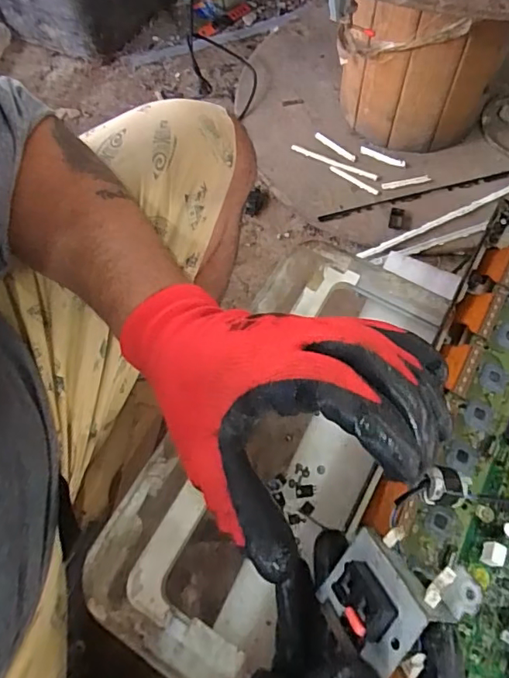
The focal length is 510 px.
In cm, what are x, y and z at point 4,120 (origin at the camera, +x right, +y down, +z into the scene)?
(-16.7, -14.7, 32.8)

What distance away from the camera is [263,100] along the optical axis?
1.026 metres

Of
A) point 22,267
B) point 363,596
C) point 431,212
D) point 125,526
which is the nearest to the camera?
point 363,596

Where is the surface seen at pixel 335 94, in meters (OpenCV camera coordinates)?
(0.180, -0.540, 1.035)

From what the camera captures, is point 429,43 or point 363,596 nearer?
point 363,596

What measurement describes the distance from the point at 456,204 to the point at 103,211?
764 mm

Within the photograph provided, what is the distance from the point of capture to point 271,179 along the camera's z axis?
0.968 metres

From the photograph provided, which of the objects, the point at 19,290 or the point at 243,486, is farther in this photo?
the point at 19,290

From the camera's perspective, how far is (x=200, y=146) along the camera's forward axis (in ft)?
1.344

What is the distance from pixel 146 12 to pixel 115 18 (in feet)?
0.272

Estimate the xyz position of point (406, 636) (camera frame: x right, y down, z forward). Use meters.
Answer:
(0.057, 0.105, 0.212)

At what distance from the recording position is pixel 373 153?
972mm

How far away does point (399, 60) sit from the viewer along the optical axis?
77.4 cm

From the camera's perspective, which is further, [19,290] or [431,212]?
[431,212]

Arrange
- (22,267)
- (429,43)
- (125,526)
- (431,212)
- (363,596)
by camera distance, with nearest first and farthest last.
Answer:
(363,596) < (22,267) < (125,526) < (429,43) < (431,212)

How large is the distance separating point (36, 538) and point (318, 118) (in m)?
0.909

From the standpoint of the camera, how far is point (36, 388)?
0.412 m

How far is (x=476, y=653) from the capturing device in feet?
1.345

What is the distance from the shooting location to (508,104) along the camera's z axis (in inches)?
38.64

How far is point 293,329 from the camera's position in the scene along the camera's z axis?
25.5 centimetres

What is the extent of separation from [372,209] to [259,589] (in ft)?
2.197

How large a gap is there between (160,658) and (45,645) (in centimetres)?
9.1

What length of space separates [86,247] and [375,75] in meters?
0.724
